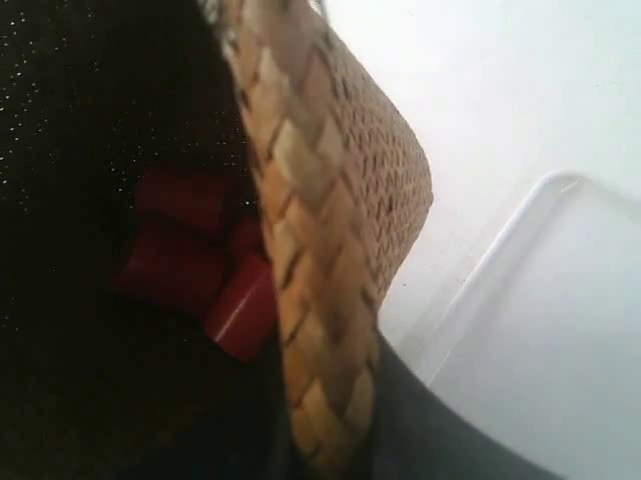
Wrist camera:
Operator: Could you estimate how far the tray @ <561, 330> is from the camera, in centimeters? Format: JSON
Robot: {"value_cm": 34.8}
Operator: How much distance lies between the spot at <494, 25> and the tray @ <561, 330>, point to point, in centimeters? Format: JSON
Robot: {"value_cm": 29.7}
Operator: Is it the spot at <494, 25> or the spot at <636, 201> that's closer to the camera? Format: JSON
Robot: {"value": "spot at <636, 201>"}
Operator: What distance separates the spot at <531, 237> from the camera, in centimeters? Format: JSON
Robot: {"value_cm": 38.0}
